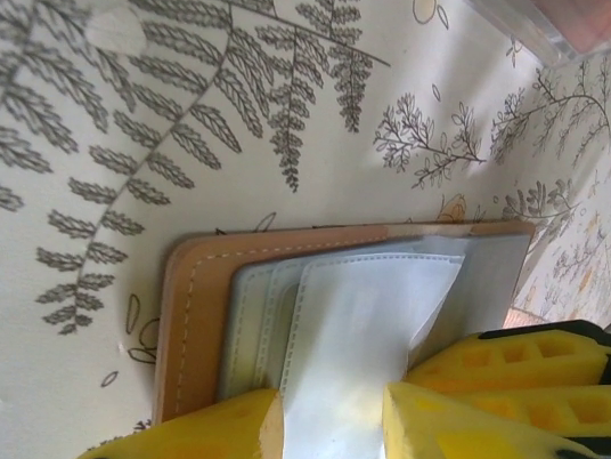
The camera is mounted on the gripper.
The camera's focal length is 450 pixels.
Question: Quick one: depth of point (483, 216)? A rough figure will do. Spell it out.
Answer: sixteen centimetres

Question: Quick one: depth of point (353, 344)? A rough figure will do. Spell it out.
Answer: eleven centimetres

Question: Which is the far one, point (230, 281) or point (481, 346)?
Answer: point (481, 346)

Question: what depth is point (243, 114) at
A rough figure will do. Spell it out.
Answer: eight centimetres

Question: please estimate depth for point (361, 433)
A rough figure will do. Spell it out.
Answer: twelve centimetres

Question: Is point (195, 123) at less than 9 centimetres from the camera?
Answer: yes

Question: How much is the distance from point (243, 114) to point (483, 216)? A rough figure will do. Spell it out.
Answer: eleven centimetres

